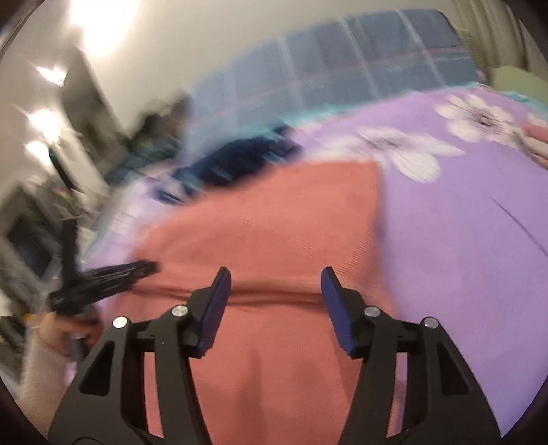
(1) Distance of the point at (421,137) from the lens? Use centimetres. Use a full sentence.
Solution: From where the picture was taken, the point at (421,137) is about 28.0 centimetres away.
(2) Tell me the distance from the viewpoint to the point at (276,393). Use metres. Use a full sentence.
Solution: The camera is separated from the point at (276,393) by 0.099 metres.
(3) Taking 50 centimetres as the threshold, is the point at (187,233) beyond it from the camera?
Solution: No.
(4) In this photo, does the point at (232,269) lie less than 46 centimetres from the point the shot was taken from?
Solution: Yes.
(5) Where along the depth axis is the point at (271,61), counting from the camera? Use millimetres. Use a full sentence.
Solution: The z-distance from the camera to the point at (271,61) is 770 millimetres.
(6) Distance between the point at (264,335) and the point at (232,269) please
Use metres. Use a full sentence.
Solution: The actual distance between the point at (264,335) and the point at (232,269) is close to 0.087 metres.
